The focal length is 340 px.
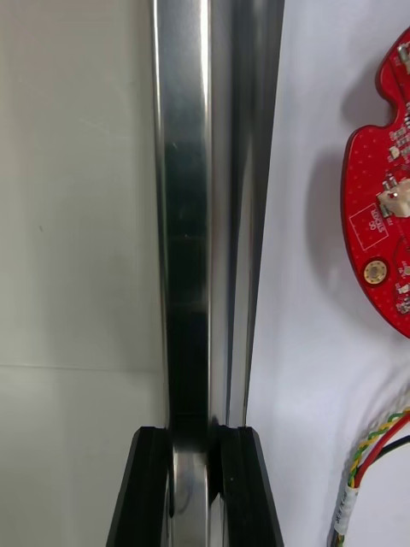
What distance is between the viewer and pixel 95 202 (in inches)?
3.78

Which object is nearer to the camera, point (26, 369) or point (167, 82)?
point (167, 82)

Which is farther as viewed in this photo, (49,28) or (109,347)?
(109,347)

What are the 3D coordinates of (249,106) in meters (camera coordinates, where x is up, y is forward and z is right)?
(0.043, 0.086, 0.013)

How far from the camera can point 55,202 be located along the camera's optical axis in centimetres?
9.6

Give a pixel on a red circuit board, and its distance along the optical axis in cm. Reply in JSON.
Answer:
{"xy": [381, 214], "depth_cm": 7.8}

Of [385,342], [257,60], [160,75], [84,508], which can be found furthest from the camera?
[84,508]

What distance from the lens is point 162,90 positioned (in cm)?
6.2

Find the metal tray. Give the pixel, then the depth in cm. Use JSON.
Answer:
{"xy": [184, 214], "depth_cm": 6.9}

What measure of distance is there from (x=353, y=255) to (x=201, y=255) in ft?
0.12

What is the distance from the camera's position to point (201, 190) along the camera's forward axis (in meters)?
0.07

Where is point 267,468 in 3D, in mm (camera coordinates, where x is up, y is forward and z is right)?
(-71, 121, 25)

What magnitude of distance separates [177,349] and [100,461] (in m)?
0.08

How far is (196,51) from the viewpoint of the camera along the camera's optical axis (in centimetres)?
6.0

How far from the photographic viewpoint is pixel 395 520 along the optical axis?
126mm

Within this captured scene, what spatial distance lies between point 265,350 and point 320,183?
53 millimetres

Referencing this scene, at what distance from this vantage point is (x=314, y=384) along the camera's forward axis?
0.360 ft

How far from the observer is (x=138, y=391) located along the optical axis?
0.379 ft

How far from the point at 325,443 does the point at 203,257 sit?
0.09 meters
